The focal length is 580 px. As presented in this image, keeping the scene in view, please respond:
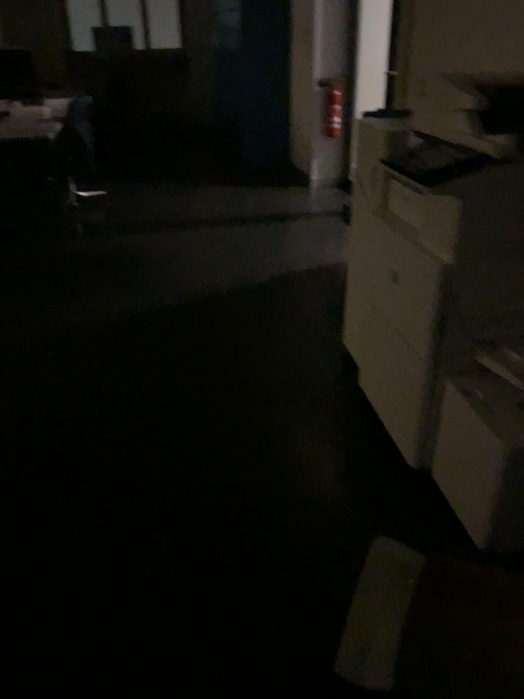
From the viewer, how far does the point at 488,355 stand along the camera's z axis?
5.57ft

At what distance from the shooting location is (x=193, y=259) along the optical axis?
12.8ft

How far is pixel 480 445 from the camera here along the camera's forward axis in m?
1.60

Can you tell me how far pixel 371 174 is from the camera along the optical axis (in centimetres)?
204

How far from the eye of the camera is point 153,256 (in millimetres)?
3977

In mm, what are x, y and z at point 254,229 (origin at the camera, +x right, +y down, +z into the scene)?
(-53, -848, 4395)

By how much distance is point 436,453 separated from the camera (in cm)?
177

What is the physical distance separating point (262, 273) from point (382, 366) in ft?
5.78

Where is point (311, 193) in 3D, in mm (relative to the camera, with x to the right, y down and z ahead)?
(417, -1227, 4832)

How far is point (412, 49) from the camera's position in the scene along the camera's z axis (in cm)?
305

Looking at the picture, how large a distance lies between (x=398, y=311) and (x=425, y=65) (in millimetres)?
1749

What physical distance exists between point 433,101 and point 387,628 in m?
1.49

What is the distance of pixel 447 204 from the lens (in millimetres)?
1693

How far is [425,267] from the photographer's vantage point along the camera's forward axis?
1.70 m

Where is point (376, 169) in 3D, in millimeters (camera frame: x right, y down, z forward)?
(407, -606, 2047)
